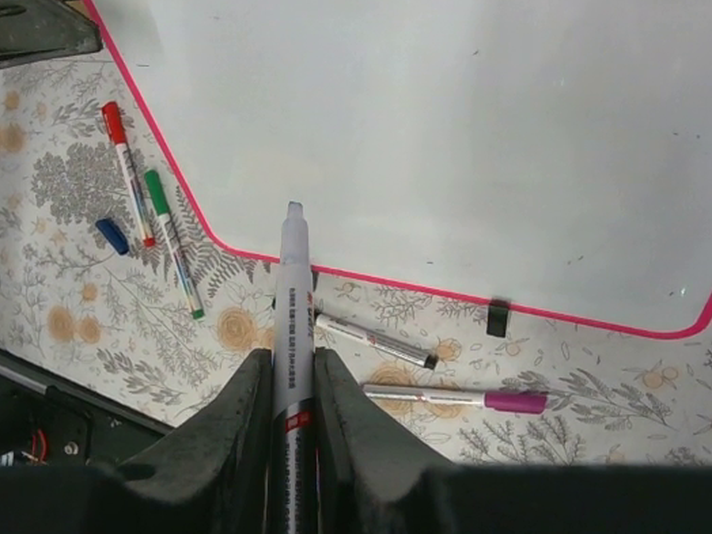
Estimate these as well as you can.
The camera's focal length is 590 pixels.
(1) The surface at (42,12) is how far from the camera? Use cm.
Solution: 26
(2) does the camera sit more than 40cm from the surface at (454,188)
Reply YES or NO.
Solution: NO
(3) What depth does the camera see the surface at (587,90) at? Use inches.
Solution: 10
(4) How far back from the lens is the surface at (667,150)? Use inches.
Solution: 11
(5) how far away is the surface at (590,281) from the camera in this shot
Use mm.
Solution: 361
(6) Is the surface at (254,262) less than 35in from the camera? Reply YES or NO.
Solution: YES
